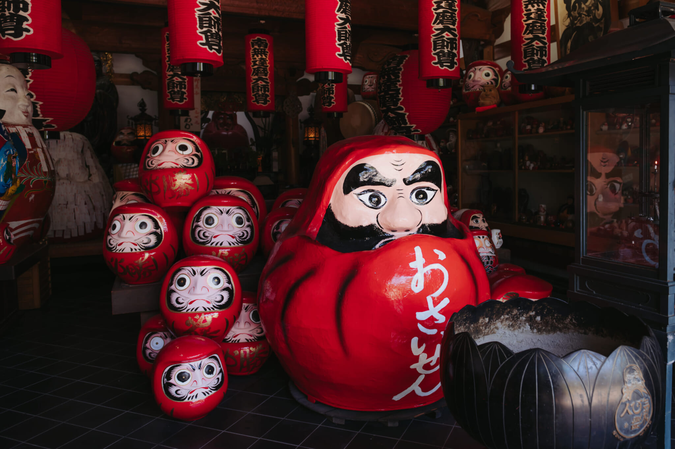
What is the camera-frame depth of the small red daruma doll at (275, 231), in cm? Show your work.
Edges: (295, 207), (264, 255)
Physical size across the line of sight ≈ 40.1 cm
Size in the image = √((295 - 264)² + (255 - 207)²) = 57 px
Focal length ≈ 490 px
Distance from the camera = focal length · physical size / size in the image = 490 · 40.1 / 57 = 344.7 cm
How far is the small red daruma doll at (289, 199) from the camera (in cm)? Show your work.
Edges: (271, 210), (307, 188)
Physical size across the line of sight ≈ 33.2 cm
Size in the image = √((307 - 271)² + (210 - 188)²) = 42 px
Distance from the camera = focal length · physical size / size in the image = 490 · 33.2 / 42 = 387.3 cm
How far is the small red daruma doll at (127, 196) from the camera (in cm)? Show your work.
Edges: (111, 209), (149, 200)
Physical size across the line of sight ≈ 29.1 cm
Size in the image = √((149 - 111)² + (209 - 200)²) = 39 px
Distance from the camera = focal length · physical size / size in the image = 490 · 29.1 / 39 = 365.6 cm
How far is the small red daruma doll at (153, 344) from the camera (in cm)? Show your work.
Edges: (159, 313), (148, 376)
Physical size across the line of sight ≈ 39.4 cm
Size in the image = √((159 - 148)² + (376 - 313)²) = 64 px
Distance from the camera = focal length · physical size / size in the image = 490 · 39.4 / 64 = 301.7 cm
